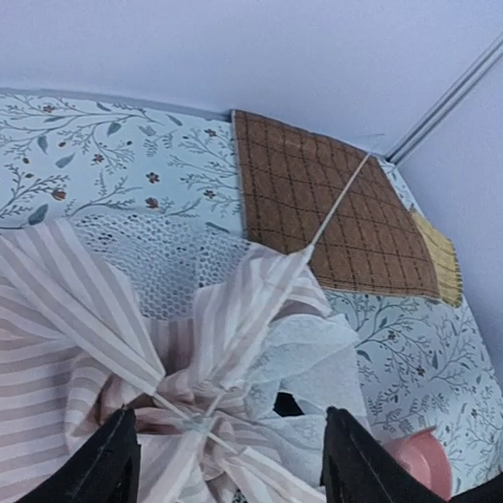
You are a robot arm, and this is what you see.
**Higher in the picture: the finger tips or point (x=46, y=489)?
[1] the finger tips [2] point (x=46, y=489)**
[1]

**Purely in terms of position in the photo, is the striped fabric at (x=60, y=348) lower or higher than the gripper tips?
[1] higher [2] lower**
[1]

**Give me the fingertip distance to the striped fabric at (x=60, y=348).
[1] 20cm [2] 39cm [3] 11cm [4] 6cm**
[1]

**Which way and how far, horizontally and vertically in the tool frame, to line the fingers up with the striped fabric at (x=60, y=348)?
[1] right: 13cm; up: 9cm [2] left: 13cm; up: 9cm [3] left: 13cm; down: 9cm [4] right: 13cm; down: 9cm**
[3]

